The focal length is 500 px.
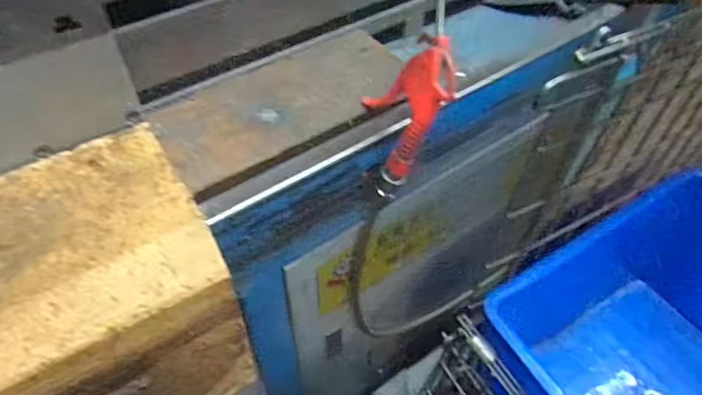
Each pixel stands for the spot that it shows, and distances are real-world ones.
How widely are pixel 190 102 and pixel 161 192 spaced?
120 mm

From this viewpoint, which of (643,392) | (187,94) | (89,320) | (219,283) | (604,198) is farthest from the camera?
(643,392)

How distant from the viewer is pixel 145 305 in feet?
1.201

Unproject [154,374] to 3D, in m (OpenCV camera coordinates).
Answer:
(-0.162, 0.144, 0.417)

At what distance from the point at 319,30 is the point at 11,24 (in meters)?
0.311

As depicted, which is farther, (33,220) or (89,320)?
(33,220)

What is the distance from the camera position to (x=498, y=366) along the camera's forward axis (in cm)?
66.1

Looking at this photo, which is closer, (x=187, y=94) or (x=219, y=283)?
(x=219, y=283)

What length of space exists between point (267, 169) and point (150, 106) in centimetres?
14.1

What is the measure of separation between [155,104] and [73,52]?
0.101m

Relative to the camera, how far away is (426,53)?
1.339 ft

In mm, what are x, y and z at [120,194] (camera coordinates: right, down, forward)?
(-191, -3, 412)

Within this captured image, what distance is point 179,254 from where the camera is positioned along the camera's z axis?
0.383 metres

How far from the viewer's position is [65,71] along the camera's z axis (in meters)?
0.398

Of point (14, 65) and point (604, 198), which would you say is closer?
point (14, 65)

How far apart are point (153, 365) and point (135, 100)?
9.10 inches

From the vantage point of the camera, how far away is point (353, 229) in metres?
0.532

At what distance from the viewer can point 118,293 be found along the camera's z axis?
363 mm

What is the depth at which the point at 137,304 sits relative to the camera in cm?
36.5

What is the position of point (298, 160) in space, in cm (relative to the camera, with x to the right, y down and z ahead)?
(-4.9, -3.4, 45.4)

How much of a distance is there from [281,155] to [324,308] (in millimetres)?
246

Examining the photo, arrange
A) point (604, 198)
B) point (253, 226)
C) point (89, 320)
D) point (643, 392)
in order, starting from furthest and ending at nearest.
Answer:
point (643, 392), point (604, 198), point (253, 226), point (89, 320)

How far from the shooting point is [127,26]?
407mm
